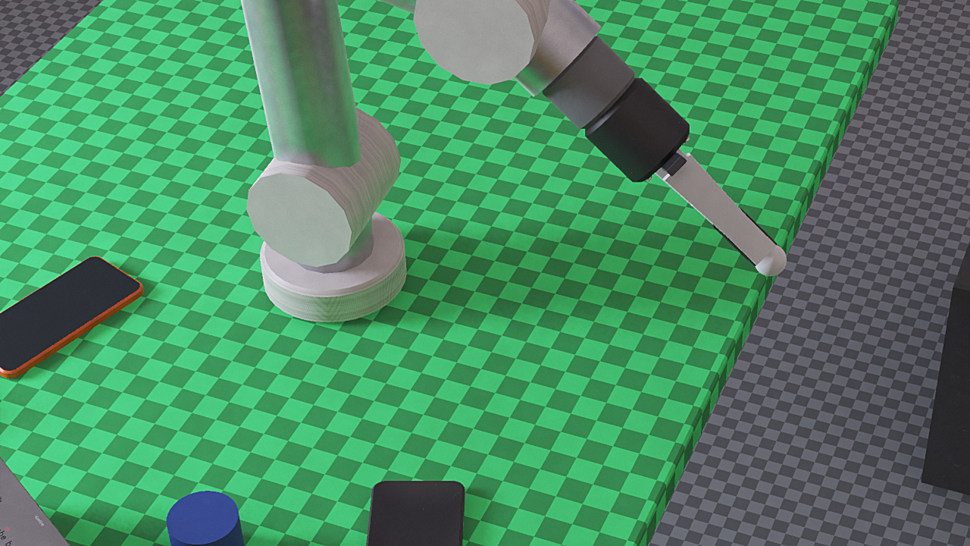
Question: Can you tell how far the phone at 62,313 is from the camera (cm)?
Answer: Around 154 centimetres.

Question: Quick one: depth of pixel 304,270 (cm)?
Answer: Roughly 153 centimetres.

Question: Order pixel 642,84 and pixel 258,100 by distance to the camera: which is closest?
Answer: Pixel 642,84.

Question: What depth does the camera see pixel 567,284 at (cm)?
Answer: Somewhere near 156 centimetres.

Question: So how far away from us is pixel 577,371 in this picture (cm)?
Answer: It's about 148 centimetres away.

